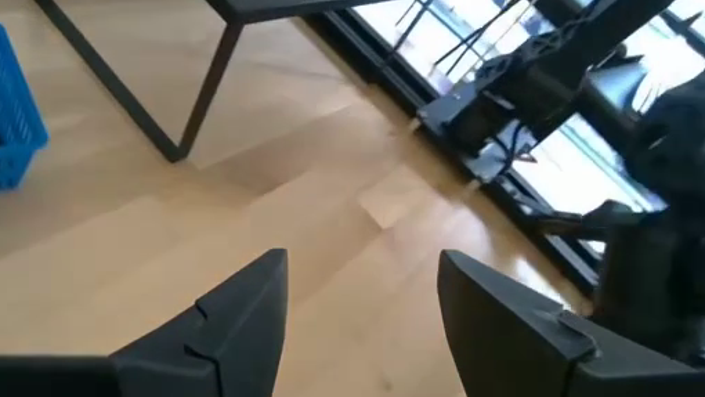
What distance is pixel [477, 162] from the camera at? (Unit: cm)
57.8 cm
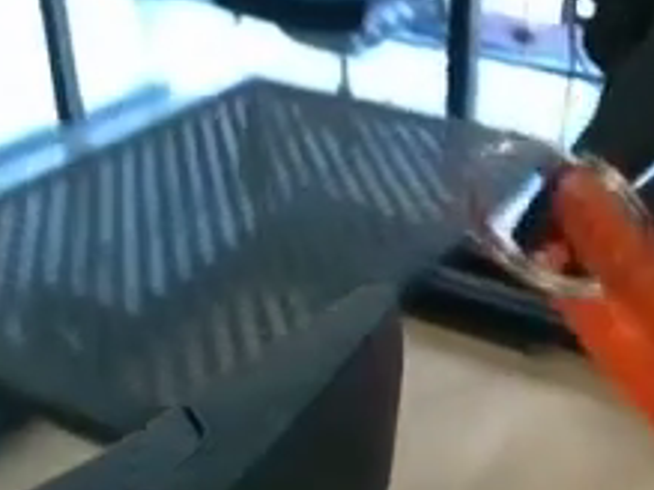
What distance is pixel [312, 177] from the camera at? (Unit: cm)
54.2 cm
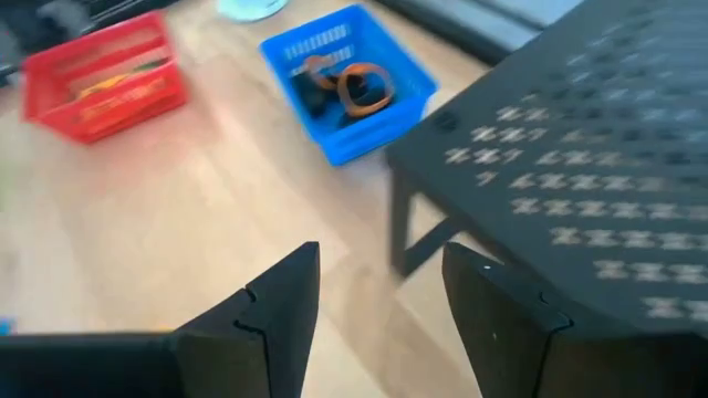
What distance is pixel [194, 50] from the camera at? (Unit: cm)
46.2 cm
